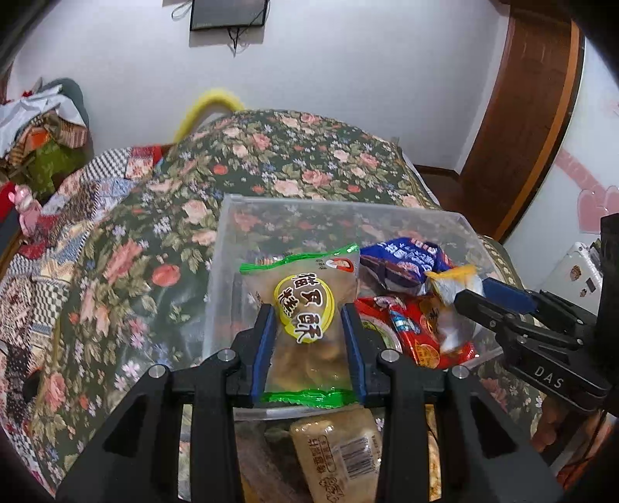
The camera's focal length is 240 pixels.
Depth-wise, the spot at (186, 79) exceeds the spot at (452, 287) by 78.4 cm.
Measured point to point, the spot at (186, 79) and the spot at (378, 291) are 144.4 cm apart.
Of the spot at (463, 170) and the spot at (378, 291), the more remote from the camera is the spot at (463, 170).
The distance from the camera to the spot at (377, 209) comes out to 21.0 cm.
